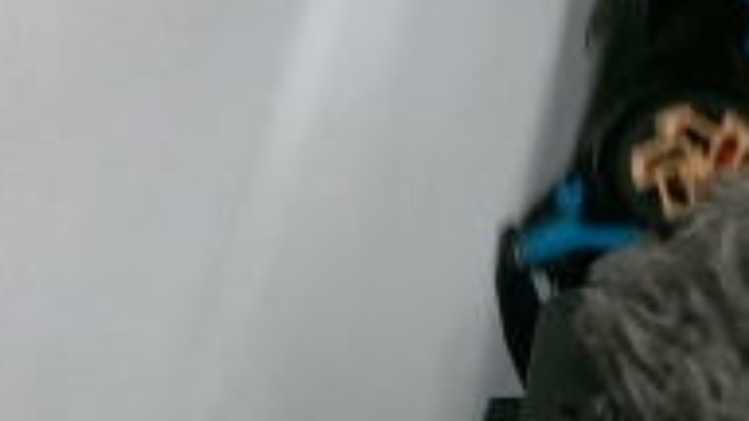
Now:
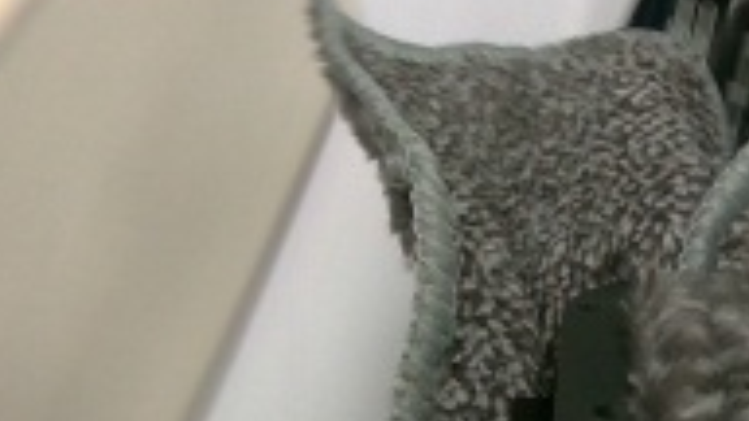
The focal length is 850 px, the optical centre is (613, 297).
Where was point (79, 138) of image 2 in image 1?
out of view
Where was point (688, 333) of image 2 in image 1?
moved
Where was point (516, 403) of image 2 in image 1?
moved
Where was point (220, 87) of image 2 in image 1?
out of view
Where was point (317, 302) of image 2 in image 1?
out of view
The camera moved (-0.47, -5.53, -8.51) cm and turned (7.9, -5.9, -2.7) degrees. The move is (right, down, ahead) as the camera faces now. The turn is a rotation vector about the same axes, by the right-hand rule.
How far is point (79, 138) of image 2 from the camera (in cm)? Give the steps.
Same point in image 1: out of view, so can't triangulate
Depth by eye ≈ 21.7 cm
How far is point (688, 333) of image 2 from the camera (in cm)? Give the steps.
Same point in image 1: it moved, so can't triangulate
Depth by eye ≈ 9.0 cm
